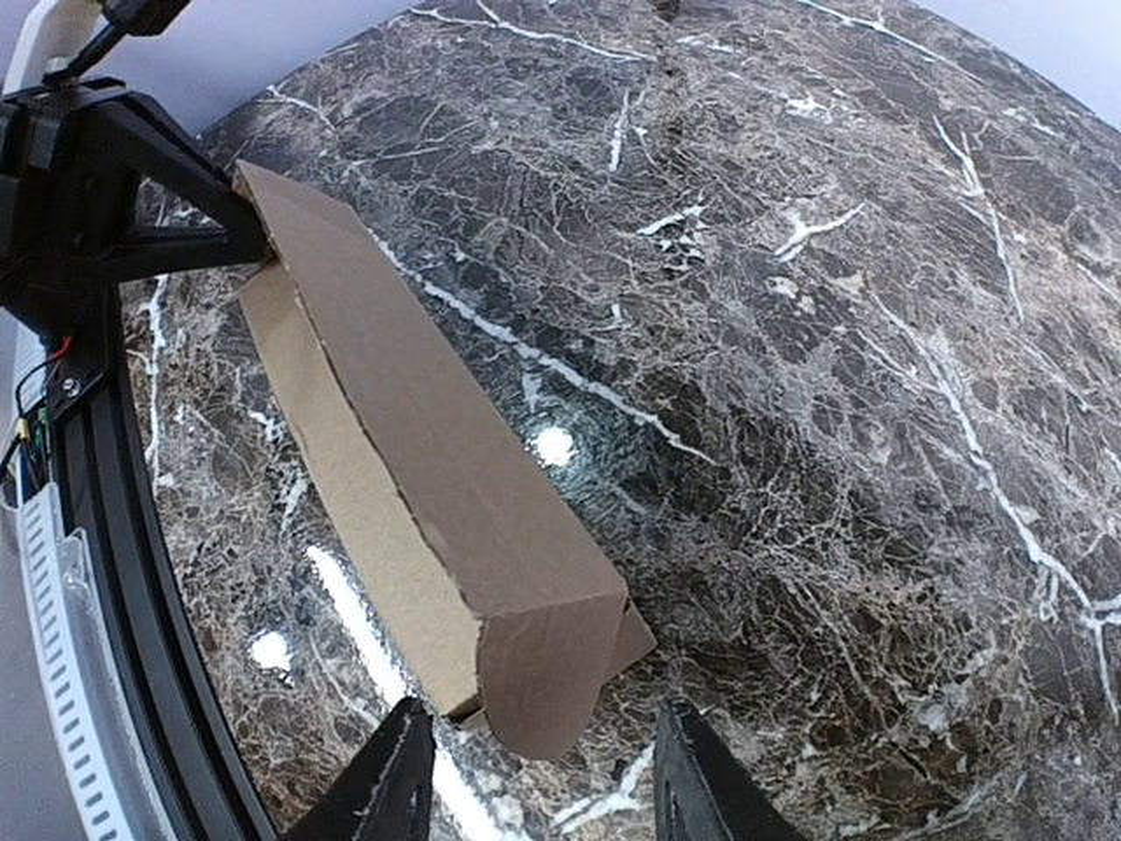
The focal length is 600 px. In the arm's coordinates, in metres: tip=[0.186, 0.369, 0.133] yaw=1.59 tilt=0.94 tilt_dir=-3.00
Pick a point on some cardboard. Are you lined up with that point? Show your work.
Cardboard: at (500, 600)
Spot straight below the gripper: (602, 717)
Offset right in the image ~ -0.008 m
Offset up in the image ~ 0.022 m
Image right, in the arm's axes = (cos(yaw), sin(yaw)) = (cos(1.59), sin(1.59)) = (-0.019, 1.000)
Image up, in the arm's axes = (-sin(yaw), cos(yaw)) = (-1.000, -0.019)
Move = offset right * image right + offset up * image up = -0.008 * (-0.019, 1.000) + 0.022 * (-1.000, -0.019) = (-0.022, -0.008) m
Goal = tip + move = (0.186, 0.369) + (-0.022, -0.008) = (0.164, 0.361) m
Length of the move = sqrt((-0.022)**2 + (-0.008)**2) = 0.023 m
Lined up (within 0.02 m)? 0.023 >= 0.02, so no
